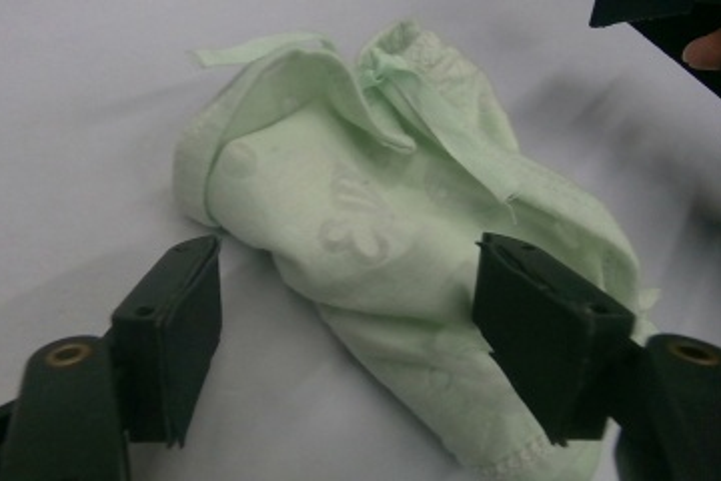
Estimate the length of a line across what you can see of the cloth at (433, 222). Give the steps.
Physical size ≈ 7.3 cm
Edge pixels: (335, 331), (514, 133)
Size in the image = √((514 − 335)² + (331 − 133)²) = 267 px
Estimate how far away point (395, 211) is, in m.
0.103
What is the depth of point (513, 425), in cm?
9.2
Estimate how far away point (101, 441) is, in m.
0.047
